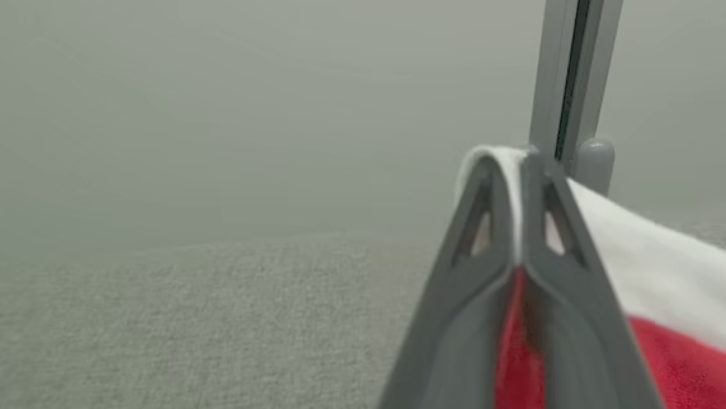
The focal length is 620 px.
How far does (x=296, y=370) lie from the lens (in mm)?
231

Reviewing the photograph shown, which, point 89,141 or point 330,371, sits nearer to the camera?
point 330,371

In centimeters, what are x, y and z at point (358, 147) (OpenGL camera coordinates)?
(-0.3, 4.9, -55.1)

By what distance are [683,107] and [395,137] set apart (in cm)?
28.3

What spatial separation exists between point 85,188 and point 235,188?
11.3 cm

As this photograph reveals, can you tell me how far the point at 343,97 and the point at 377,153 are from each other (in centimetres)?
6.1

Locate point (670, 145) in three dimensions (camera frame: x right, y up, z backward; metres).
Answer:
(0.306, 0.056, -0.577)

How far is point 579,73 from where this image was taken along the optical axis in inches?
20.74

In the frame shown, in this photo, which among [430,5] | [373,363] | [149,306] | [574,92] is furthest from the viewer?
[574,92]

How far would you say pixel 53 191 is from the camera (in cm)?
57.2

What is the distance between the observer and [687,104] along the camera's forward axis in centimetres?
55.0

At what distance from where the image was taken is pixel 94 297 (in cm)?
27.8

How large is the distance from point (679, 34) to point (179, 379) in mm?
483

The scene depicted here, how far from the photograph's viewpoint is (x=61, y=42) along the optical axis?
1.628ft

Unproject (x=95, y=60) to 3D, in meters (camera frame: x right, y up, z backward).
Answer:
(-0.190, 0.107, -0.505)

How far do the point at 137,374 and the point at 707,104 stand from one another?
20.95 inches

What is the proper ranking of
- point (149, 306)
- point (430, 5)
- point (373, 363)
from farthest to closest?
1. point (430, 5)
2. point (149, 306)
3. point (373, 363)

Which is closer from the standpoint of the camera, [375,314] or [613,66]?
[375,314]

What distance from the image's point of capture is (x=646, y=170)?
0.598 metres

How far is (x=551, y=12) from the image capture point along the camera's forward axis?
0.485 m

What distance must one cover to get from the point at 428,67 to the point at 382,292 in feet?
0.957

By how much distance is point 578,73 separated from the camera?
0.527m

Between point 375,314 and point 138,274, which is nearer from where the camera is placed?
point 375,314
